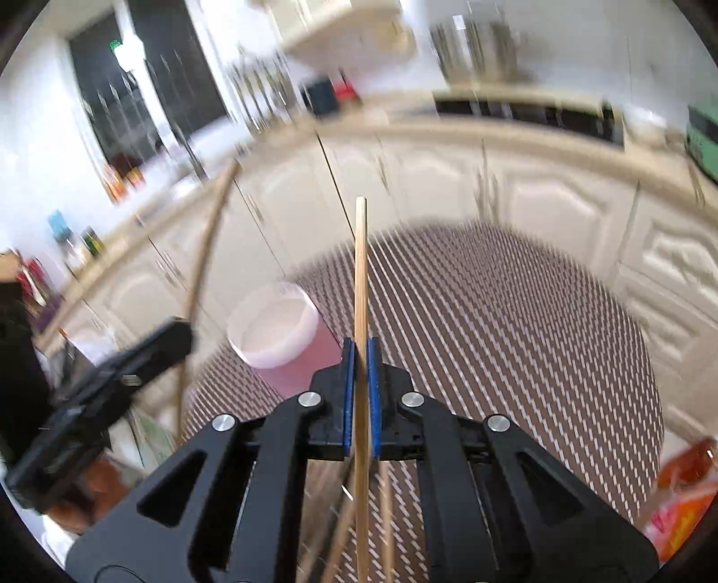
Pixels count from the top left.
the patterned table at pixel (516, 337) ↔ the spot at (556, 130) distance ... 537 mm
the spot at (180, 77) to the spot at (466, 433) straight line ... 1899 mm
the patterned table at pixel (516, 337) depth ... 251 mm
